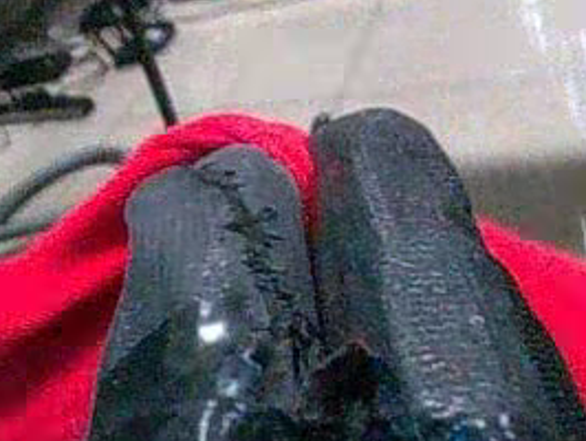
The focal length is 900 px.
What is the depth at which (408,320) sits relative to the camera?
6.4cm

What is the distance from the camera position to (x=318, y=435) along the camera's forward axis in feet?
0.21

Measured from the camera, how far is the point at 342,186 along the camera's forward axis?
0.08 metres

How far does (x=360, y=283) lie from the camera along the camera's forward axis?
0.07 metres

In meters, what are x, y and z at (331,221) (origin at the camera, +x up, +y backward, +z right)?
(0.000, -0.075, 0.003)

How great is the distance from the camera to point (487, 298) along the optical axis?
6.6 cm

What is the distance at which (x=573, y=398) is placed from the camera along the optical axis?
0.208 ft

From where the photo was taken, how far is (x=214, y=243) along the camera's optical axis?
7.2 cm

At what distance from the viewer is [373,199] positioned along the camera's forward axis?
74 mm

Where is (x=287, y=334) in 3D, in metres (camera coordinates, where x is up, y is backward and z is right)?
(-0.008, -0.067, -0.001)

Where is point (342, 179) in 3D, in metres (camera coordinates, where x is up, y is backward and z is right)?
(0.004, -0.079, 0.004)

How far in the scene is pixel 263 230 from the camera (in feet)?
0.24
